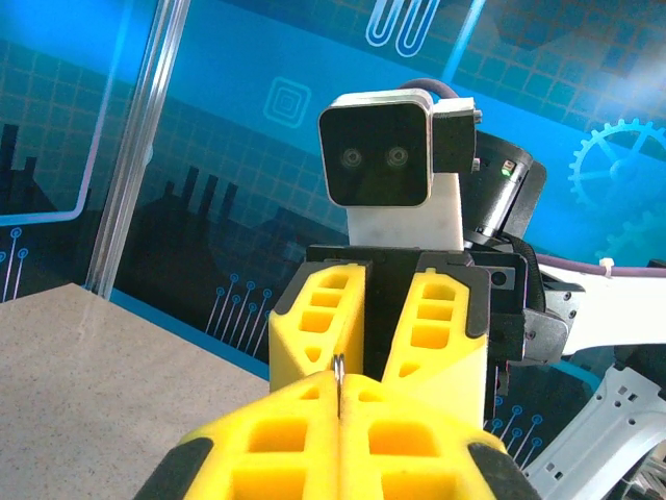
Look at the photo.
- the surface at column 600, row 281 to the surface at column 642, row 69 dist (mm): 485
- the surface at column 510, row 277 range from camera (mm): 169
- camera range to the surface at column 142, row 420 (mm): 543
